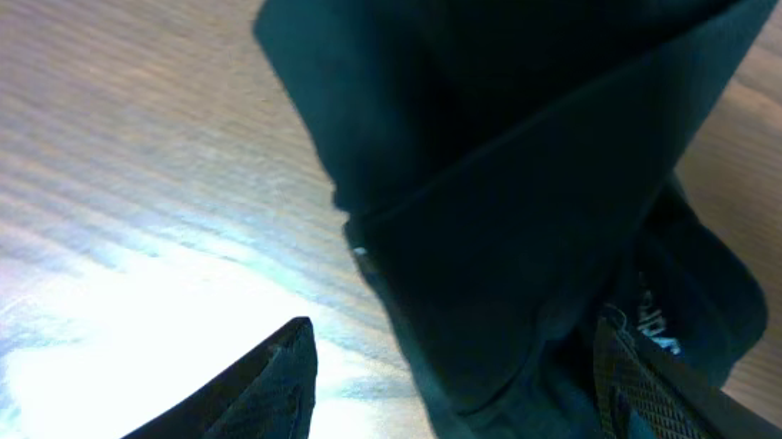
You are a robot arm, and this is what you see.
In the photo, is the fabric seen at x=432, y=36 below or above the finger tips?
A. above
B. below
A.

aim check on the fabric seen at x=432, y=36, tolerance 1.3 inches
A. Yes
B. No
B.

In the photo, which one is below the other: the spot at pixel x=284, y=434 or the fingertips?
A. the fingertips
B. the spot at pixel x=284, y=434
B.

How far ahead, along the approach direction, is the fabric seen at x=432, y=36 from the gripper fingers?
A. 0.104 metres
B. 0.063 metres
A.

